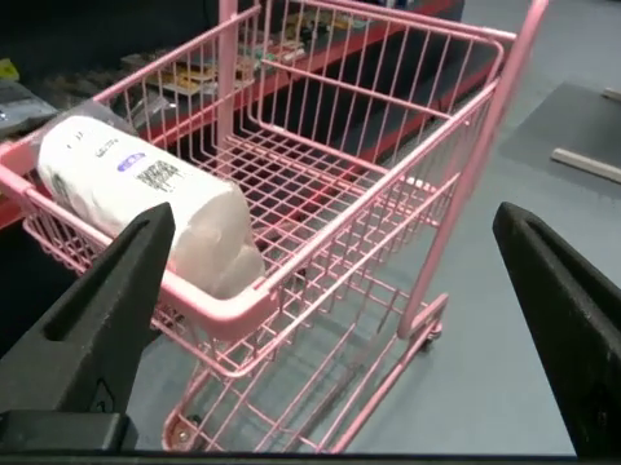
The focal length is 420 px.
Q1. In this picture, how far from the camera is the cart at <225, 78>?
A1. around 63.9 centimeters

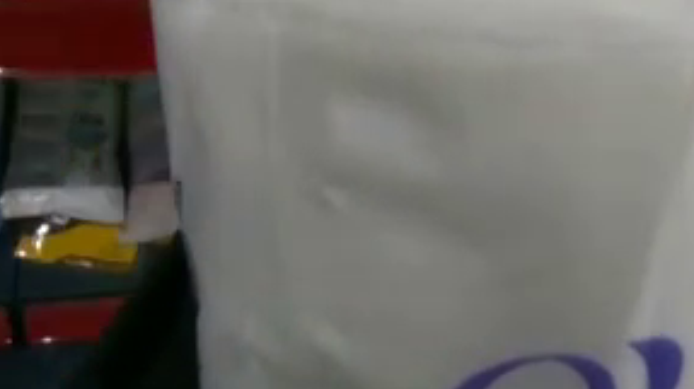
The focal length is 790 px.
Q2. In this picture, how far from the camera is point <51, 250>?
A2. around 72.5 centimeters

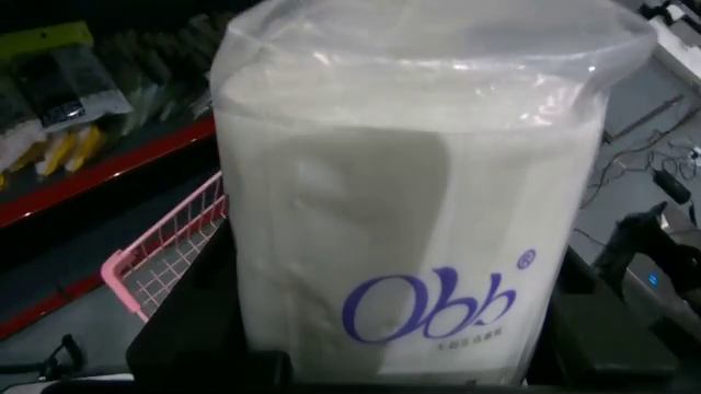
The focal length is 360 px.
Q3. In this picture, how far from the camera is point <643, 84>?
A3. around 236.5 centimeters

